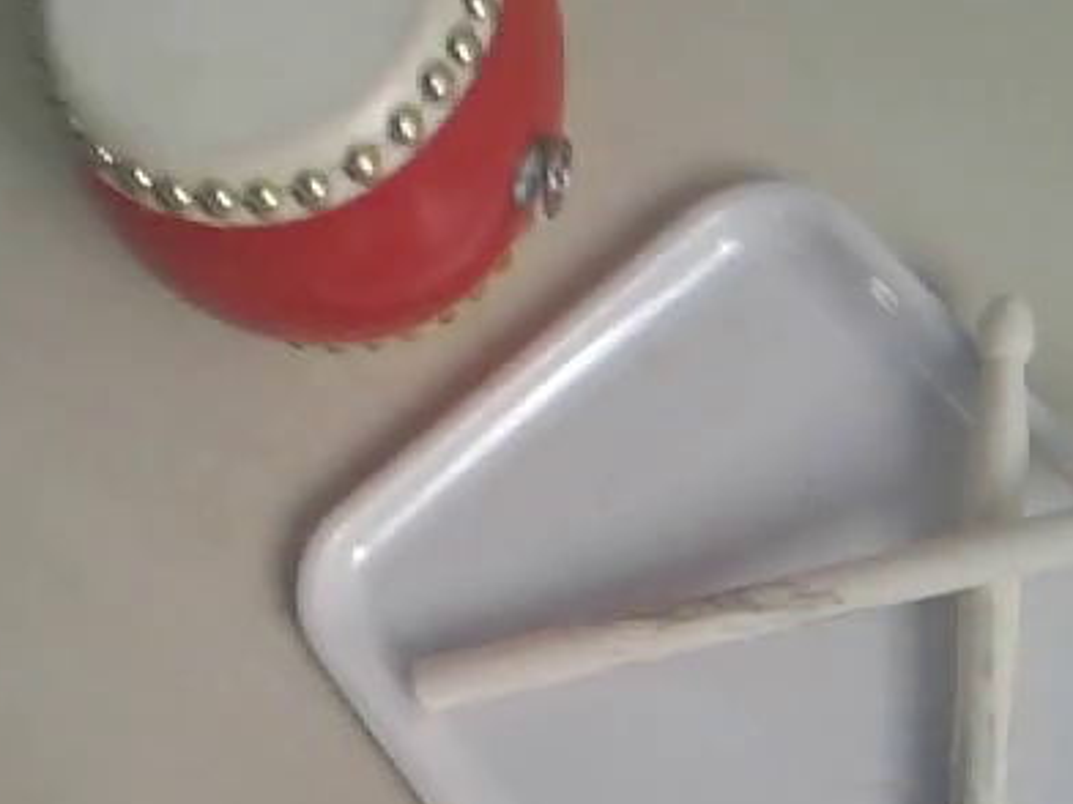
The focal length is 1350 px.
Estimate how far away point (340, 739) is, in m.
0.416
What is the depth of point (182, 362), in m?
0.459
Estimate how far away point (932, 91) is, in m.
0.403
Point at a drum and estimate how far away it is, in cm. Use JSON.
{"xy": [324, 162], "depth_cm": 33.8}
